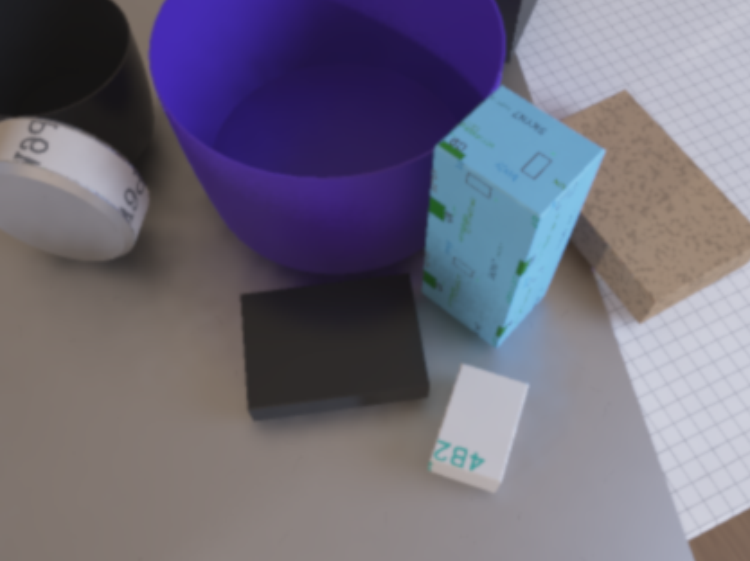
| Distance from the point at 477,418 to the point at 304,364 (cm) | 9 |
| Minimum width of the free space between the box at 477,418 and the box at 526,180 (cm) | 2 |
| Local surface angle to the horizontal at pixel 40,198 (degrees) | 90 |
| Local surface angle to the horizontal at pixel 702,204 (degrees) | 0 |
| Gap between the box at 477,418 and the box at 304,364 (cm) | 1 |
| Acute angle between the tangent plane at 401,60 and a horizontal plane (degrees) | 83 |
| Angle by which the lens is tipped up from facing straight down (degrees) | 30 |
